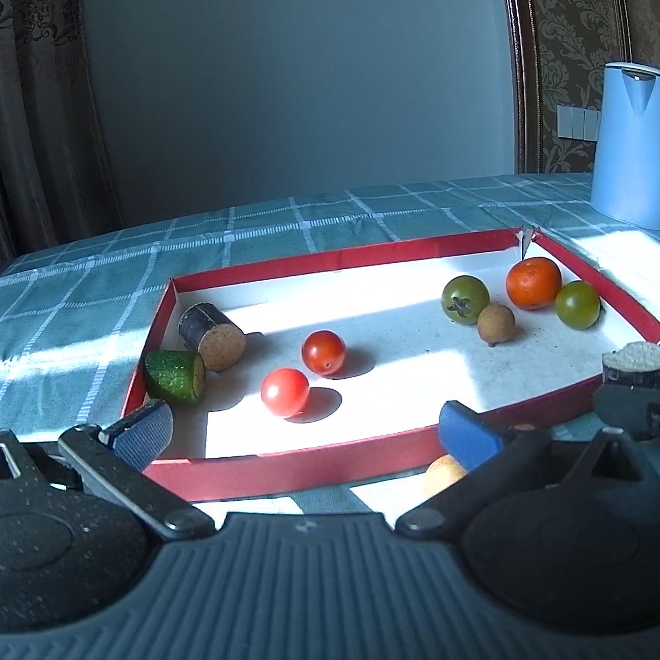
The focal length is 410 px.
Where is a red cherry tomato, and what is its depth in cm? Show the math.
Pixel: (284, 387)
Opposite edges: (278, 415), (291, 368)
Size in the image = sqrt((291 - 278)^2 + (415 - 368)^2) = 49 px
Actual size: about 2.6 cm
Depth = focal length * actual size / size in the image = 410 * 2.6 / 49 = 21.8 cm
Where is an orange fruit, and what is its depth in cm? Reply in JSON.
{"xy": [533, 284], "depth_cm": 26.1}
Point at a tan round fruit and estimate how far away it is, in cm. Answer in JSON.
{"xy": [496, 324], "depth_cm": 24.0}
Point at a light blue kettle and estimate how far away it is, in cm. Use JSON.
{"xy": [636, 171], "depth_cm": 40.2}
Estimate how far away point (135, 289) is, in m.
0.388
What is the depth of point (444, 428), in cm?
12.8
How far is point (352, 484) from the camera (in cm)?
17.4
